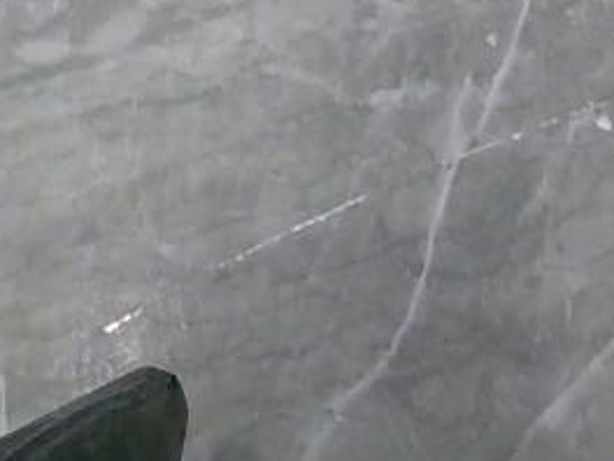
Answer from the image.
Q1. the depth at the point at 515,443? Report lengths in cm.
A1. 17

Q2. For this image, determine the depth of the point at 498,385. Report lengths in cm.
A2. 17

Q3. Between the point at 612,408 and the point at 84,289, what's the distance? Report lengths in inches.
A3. 4

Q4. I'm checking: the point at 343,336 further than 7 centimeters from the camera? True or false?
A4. true

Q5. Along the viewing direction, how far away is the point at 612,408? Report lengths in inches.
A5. 7

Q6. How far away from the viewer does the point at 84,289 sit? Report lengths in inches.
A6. 7

